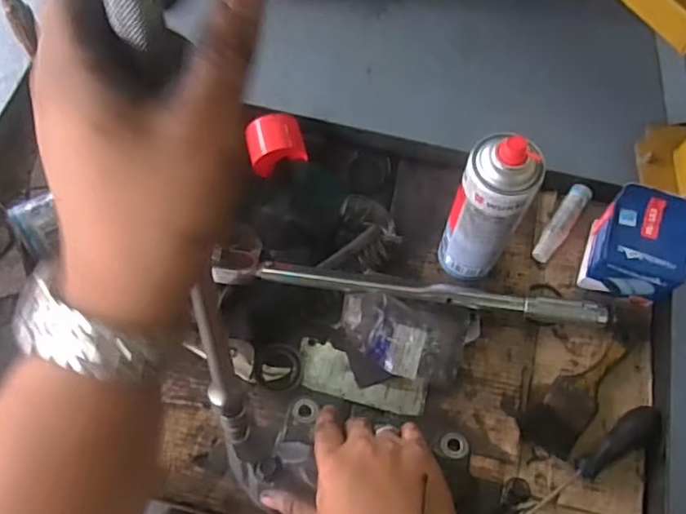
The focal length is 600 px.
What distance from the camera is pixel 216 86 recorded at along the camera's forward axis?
0.661ft

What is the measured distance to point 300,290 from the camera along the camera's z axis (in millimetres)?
626

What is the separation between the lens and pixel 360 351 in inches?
23.96

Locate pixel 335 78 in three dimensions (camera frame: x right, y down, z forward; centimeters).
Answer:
(-2.4, -54.9, 185.4)

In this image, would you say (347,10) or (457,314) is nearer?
(457,314)

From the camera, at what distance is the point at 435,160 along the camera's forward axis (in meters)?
0.723

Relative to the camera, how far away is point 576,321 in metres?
0.650

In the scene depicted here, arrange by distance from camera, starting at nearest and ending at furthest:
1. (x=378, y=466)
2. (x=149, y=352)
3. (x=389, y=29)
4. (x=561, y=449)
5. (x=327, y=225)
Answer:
1. (x=149, y=352)
2. (x=378, y=466)
3. (x=561, y=449)
4. (x=327, y=225)
5. (x=389, y=29)

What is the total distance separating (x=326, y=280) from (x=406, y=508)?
272mm

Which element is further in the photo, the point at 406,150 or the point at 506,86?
the point at 506,86

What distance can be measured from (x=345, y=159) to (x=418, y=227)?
0.415 feet

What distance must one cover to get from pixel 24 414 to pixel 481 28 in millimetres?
1951

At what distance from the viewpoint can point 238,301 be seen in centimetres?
60.8

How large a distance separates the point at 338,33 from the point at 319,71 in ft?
0.562

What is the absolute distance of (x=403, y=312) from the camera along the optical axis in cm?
61.2

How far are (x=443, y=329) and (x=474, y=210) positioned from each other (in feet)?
0.496

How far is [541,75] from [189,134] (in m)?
1.906

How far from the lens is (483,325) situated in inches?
25.64

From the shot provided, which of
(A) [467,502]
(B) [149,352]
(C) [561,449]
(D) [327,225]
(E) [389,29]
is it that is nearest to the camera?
(B) [149,352]

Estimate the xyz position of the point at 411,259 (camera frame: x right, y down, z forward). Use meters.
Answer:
(0.080, 0.002, 0.703)

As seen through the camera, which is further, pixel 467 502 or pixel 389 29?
pixel 389 29

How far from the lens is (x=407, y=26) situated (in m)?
1.921

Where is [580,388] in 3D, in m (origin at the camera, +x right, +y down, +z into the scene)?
(0.244, 0.136, 0.620)
